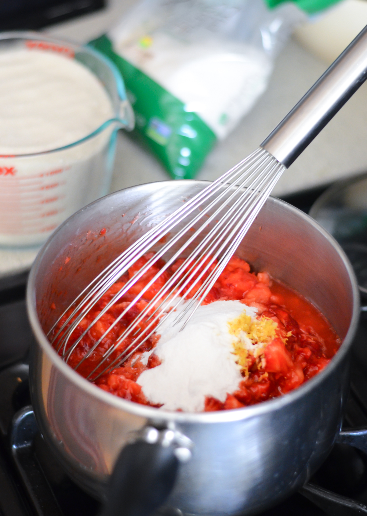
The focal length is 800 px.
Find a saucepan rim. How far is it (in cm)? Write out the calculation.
Pixel: (173, 414)
Edge pixels: (36, 345), (351, 342)
Apparent span = √((351 − 36)² + (345 − 342)²) = 315 px
Real span ≈ 16.1 cm
Depth = focal length × real span / apparent span = 800 × 16.1 / 315 = 40.9 cm
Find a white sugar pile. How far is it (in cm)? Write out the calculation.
Pixel: (195, 358)
Edge pixels: (162, 407), (238, 300)
Apparent span = √((238 − 162)² + (407 − 300)²) = 131 px
Real span ≈ 7.8 cm
Depth = focal length × real span / apparent span = 800 × 7.8 / 131 = 47.6 cm
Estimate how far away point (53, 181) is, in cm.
61.7
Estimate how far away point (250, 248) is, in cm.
58.2
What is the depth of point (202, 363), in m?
0.476
